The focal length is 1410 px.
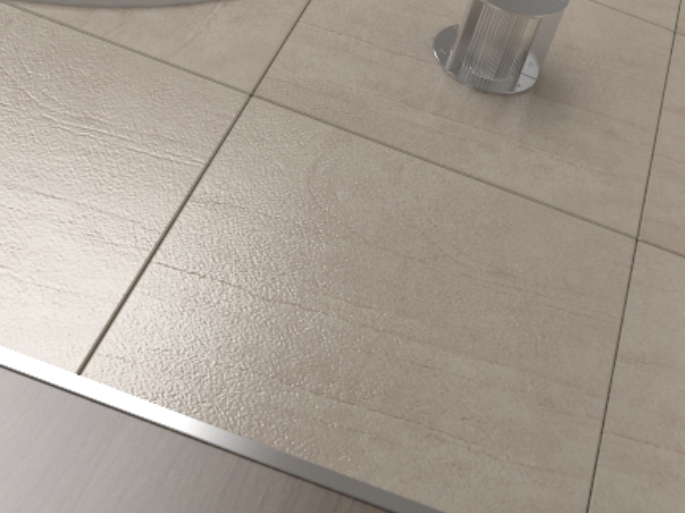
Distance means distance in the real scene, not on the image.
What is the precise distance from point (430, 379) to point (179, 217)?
0.32 meters

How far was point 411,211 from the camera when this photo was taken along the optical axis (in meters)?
1.63

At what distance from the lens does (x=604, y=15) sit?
204cm

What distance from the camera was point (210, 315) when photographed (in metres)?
1.44

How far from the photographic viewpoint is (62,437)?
4.27ft

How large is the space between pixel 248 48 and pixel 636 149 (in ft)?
1.71

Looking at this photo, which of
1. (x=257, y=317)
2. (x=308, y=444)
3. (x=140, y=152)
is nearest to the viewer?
(x=308, y=444)

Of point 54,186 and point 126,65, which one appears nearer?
point 54,186

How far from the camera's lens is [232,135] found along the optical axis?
5.41ft

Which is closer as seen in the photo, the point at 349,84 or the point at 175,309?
the point at 175,309

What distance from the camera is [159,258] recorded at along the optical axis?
58.4 inches

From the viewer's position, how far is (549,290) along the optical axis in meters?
1.58

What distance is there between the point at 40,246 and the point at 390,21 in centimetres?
65

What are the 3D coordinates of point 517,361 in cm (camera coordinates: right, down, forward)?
(19, 11, 149)

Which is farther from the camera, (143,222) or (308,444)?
(143,222)

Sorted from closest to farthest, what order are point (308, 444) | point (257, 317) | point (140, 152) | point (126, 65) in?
point (308, 444) < point (257, 317) < point (140, 152) < point (126, 65)

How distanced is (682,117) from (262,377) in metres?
0.79

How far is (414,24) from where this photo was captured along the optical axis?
6.23ft

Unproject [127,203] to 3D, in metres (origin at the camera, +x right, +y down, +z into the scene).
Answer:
(-0.23, -0.06, 1.53)

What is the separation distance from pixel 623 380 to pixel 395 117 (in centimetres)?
45

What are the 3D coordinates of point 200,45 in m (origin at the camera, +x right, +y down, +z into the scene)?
(-0.18, -0.26, 1.76)

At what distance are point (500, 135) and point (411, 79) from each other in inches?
5.5

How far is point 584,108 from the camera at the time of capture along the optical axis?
1.85 m
